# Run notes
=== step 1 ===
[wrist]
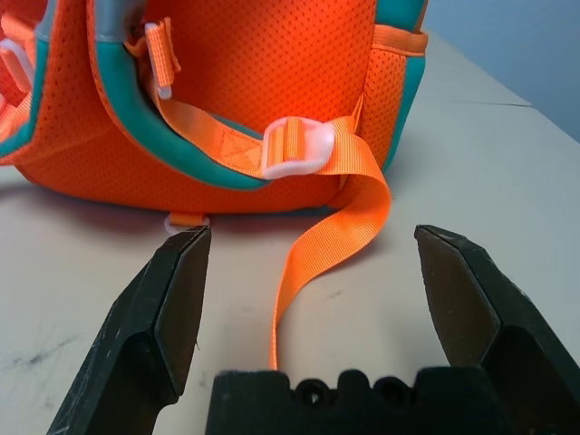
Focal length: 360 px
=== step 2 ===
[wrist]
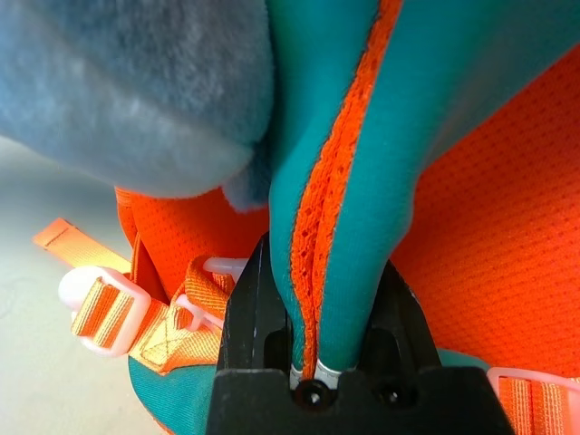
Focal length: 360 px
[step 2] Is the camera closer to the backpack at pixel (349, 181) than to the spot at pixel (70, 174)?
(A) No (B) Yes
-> B
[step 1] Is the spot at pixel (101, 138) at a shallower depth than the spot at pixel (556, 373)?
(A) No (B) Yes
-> A
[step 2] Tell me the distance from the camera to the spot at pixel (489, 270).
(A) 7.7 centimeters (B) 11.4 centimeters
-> B
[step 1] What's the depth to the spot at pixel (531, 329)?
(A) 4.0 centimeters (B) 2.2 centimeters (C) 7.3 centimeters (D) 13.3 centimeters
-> C
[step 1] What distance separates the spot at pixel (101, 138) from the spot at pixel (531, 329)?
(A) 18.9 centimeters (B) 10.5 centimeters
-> A
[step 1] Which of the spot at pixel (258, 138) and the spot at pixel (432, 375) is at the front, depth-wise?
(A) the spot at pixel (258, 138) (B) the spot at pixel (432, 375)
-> B
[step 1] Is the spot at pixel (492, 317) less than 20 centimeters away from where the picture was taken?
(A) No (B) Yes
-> B
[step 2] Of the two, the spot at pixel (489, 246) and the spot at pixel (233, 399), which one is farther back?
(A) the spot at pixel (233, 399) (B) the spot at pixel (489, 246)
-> B
